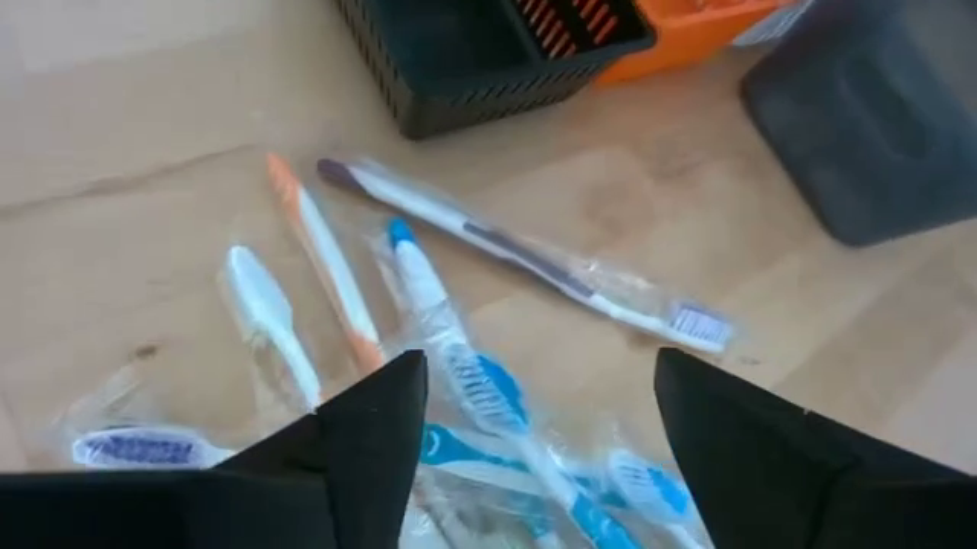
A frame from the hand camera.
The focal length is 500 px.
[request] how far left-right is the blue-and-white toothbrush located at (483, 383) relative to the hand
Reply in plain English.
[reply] I'd say 0.5 in left.
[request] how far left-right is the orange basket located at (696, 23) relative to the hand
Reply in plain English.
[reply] I'd say 3.1 in right.
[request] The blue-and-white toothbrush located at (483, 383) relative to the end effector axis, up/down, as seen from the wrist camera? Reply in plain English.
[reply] About 1.4 in down.
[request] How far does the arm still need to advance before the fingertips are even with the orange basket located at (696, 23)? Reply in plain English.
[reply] About 5.6 in.
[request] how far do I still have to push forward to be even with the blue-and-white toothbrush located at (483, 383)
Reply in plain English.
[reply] Approx. 1.9 in.
